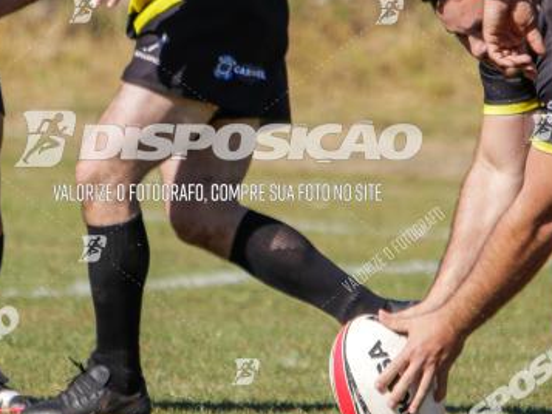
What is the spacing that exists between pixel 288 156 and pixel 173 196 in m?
13.3

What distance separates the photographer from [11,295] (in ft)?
52.2

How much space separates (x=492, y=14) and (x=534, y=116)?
1100mm

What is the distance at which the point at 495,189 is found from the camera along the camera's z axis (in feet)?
34.3

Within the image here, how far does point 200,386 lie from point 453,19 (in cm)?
262

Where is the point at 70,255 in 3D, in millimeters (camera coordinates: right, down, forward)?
(-1038, 246, 18165)

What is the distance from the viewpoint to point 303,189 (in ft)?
76.6

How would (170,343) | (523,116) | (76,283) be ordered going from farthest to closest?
(76,283) > (170,343) > (523,116)

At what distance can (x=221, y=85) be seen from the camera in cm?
1153

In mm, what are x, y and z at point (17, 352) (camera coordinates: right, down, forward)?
(-956, 541, 13333)

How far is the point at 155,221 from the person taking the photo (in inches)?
806

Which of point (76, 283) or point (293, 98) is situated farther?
point (293, 98)

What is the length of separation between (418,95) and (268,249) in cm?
1647

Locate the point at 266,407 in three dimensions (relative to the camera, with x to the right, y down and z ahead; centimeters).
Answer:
(-3, 65, 1162)

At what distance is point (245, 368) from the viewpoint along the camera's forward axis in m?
12.8

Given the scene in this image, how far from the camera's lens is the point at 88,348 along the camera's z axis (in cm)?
1364

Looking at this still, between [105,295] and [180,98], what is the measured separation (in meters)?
0.68

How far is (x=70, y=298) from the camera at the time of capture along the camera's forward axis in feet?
52.2

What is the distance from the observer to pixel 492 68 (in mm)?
10230

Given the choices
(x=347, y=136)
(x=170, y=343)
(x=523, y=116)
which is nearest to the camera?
(x=523, y=116)

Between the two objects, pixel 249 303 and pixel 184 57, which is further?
pixel 249 303

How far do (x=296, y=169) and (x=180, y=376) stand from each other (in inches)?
472

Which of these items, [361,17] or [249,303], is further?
[361,17]
